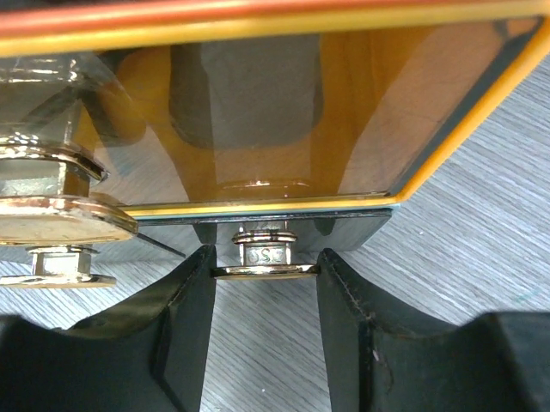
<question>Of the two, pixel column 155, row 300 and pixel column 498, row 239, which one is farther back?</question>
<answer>Pixel column 498, row 239</answer>
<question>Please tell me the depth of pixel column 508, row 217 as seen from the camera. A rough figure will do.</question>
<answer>18 centimetres</answer>
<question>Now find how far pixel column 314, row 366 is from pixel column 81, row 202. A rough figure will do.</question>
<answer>13 centimetres</answer>
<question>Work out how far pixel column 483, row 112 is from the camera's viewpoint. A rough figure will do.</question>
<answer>6 centimetres</answer>
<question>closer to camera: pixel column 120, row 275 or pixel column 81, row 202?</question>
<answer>Pixel column 81, row 202</answer>
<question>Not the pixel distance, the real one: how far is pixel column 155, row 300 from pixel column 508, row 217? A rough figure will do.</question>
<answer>17 centimetres</answer>
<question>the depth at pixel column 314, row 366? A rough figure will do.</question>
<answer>16 centimetres</answer>
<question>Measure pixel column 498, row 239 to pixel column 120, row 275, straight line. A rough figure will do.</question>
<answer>18 centimetres</answer>
